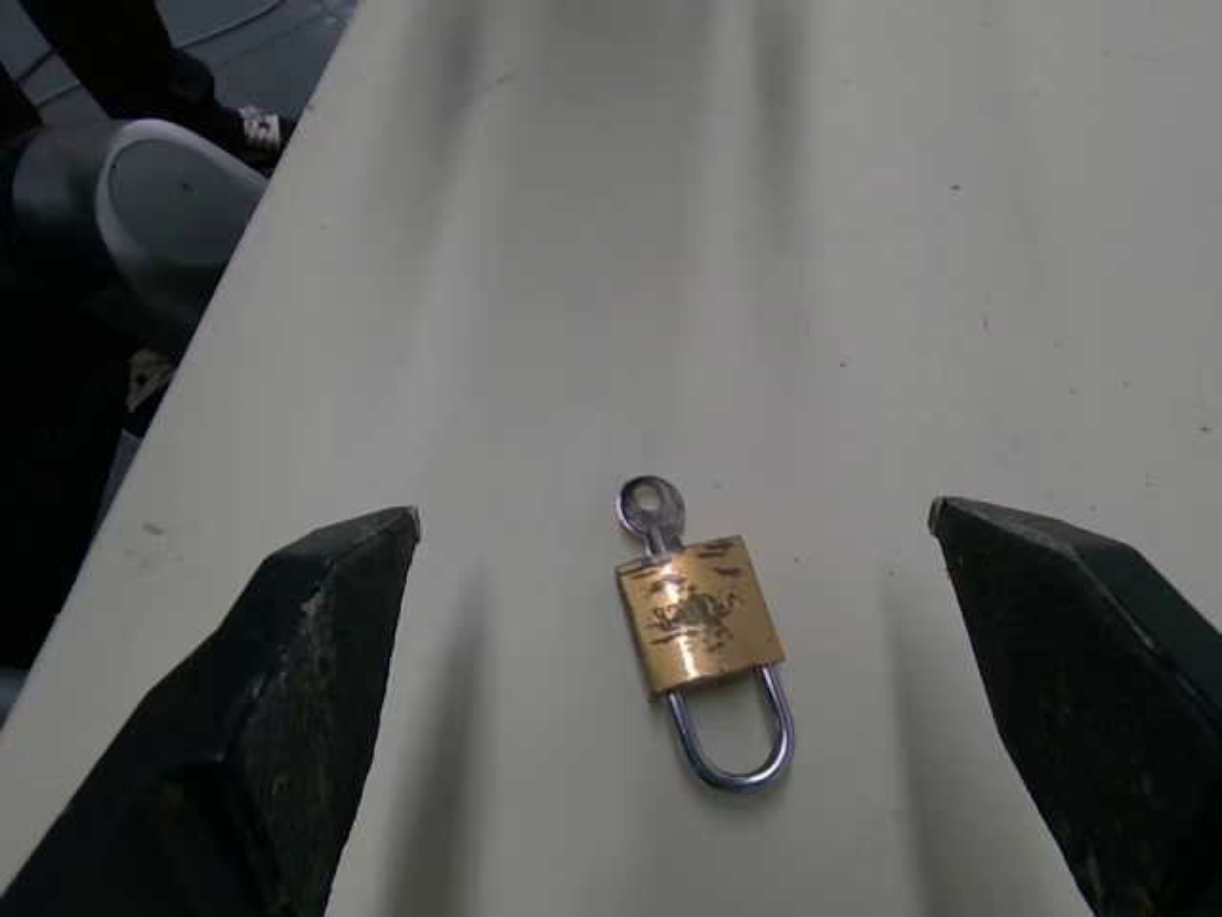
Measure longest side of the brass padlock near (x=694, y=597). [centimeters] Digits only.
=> 5.7
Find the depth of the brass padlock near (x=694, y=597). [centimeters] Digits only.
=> 12.8
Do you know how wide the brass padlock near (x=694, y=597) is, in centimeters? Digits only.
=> 2.3
